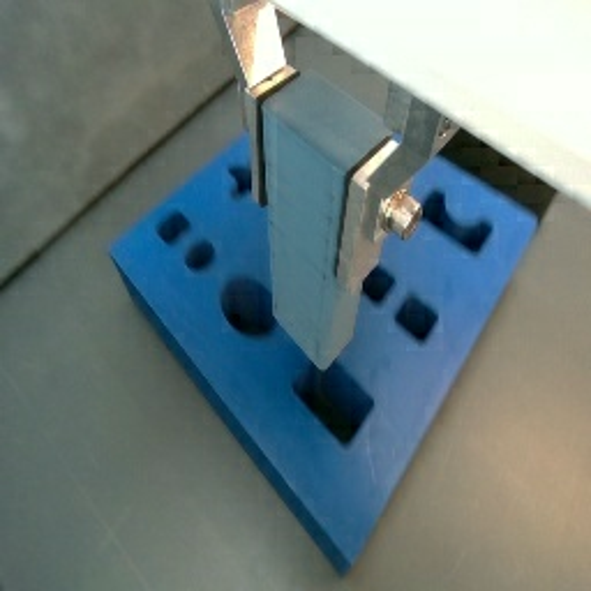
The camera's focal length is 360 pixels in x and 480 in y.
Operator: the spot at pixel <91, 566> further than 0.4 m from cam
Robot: No.
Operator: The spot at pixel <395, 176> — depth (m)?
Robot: It's about 0.110 m away.
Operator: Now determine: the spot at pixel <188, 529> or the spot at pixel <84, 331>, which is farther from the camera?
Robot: That's the spot at pixel <84, 331>.
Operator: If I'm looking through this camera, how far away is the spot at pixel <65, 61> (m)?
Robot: Depth: 0.346 m.
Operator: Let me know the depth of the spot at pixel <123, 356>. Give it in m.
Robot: The spot at pixel <123, 356> sits about 0.282 m away.
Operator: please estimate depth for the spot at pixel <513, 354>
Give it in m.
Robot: Depth: 0.270 m.
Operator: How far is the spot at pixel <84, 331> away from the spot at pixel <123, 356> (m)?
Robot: Approximately 0.042 m.
